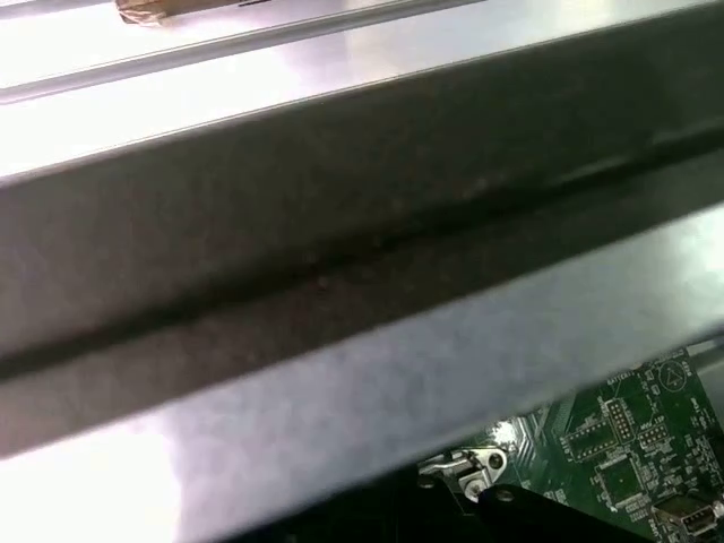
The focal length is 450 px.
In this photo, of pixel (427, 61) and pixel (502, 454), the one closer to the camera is pixel (502, 454).
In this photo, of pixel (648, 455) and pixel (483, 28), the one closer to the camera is pixel (648, 455).
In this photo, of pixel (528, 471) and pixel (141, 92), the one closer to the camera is pixel (528, 471).
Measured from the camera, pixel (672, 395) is 18.3 cm away.
